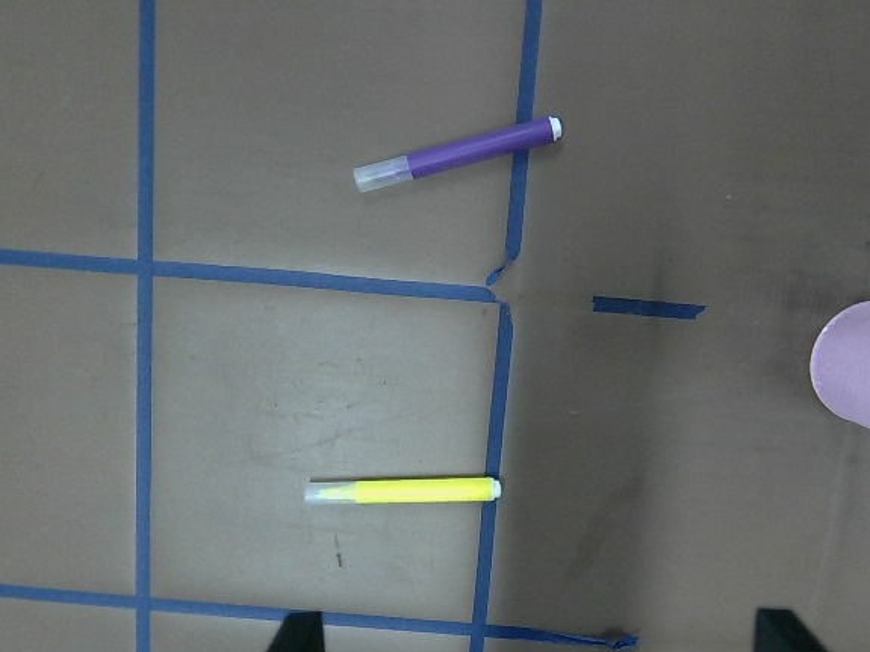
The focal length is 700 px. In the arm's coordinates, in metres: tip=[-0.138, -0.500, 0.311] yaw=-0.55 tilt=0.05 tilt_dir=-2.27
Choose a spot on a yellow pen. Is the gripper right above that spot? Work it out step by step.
Yellow pen: at (456, 487)
Spot straight below the gripper: (510, 376)
Gap right in the picture ≈ -0.038 m
Gap up in the picture ≈ -0.075 m
Picture right, in the arm's axes = (cos(yaw), sin(yaw)) = (cos(-0.55), sin(-0.55)) = (0.853, -0.523)
Picture up, in the arm's axes = (-sin(yaw), cos(yaw)) = (0.523, 0.853)
Move = gap right × picture right + gap up × picture up = -0.038 × (0.853, -0.523) + (-0.075) × (0.523, 0.853) = (-0.072, -0.044) m
Goal = tip + move = (-0.138, -0.500) + (-0.072, -0.044) = (-0.210, -0.544) m
Length of the move = √((-0.072)² + (-0.044)²) = 0.084 m
Lined up (within 0.02 m)? 0.084 ≥ 0.02, so no
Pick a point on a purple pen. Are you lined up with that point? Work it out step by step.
Purple pen: at (539, 132)
Spot straight below the gripper: (510, 376)
Gap right in the picture ≈ 0.019 m
Gap up in the picture ≈ 0.156 m
Picture right, in the arm's axes = (cos(yaw), sin(yaw)) = (cos(-0.55), sin(-0.55)) = (0.853, -0.523)
Picture up, in the arm's axes = (-sin(yaw), cos(yaw)) = (0.523, 0.853)
Move = gap right × picture right + gap up × picture up = 0.019 × (0.853, -0.523) + 0.156 × (0.523, 0.853) = (0.098, 0.123) m
Goal = tip + move = (-0.138, -0.500) + (0.098, 0.123) = (-0.040, -0.377) m
Length of the move = √(0.098² + 0.123²) = 0.157 m
Lined up (within 0.02 m)? 0.157 ≥ 0.02, so no
